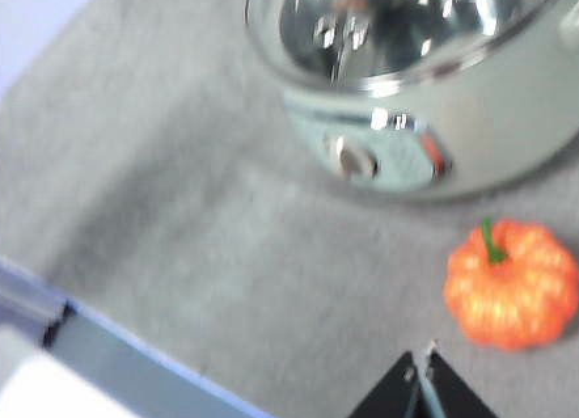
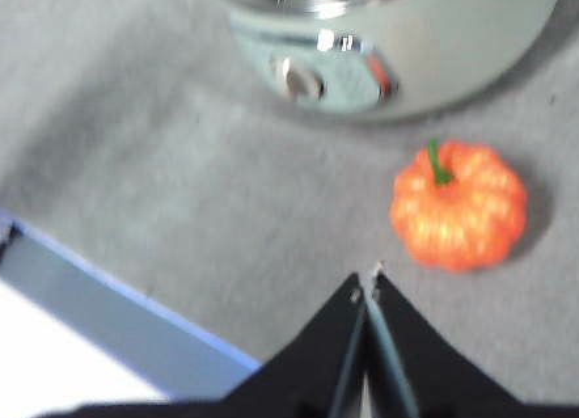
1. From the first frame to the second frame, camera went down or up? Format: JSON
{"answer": "down"}
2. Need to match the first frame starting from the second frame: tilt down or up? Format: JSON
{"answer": "up"}
